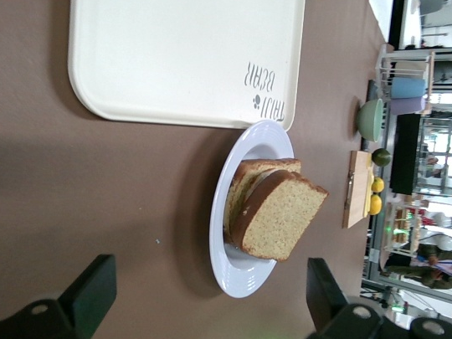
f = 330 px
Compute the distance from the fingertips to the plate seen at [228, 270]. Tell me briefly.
It measures 209 millimeters.
